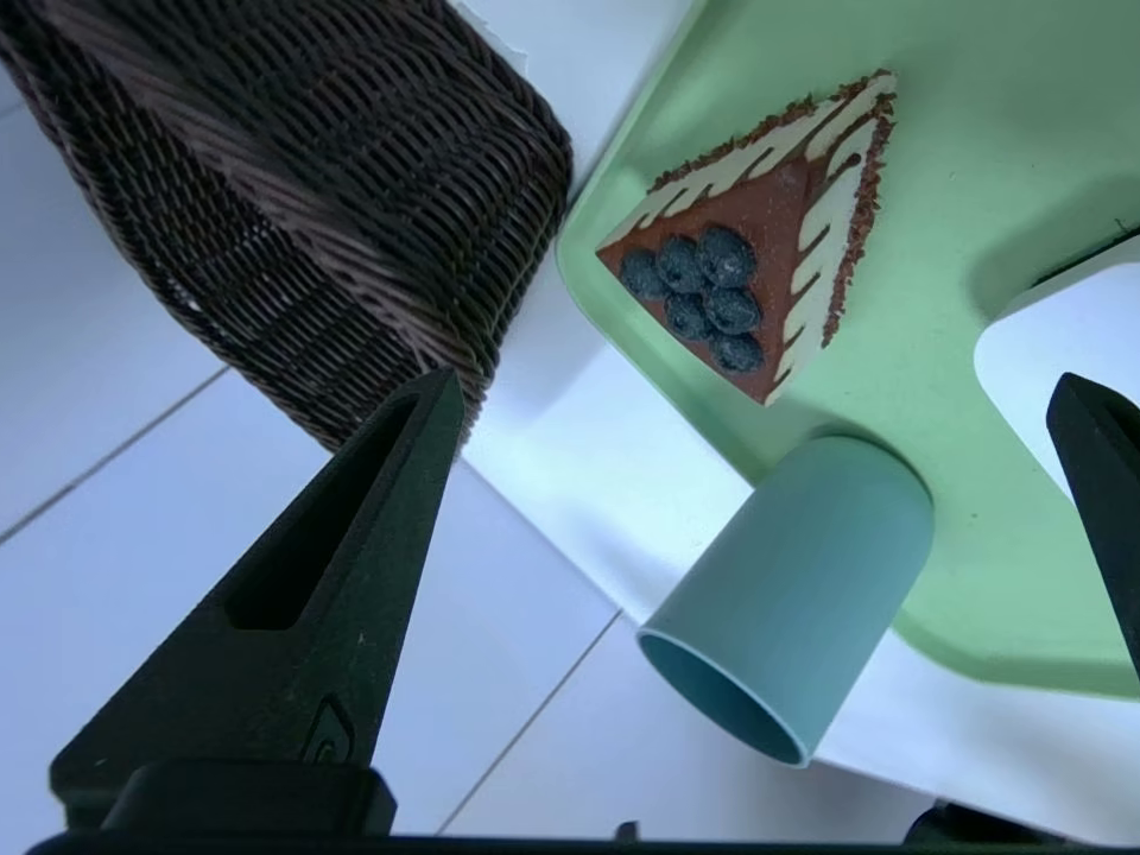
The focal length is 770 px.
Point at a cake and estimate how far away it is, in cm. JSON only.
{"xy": [735, 247], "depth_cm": 18.2}
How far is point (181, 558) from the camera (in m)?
0.612
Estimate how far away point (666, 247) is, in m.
0.197
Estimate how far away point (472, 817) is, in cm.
65.7
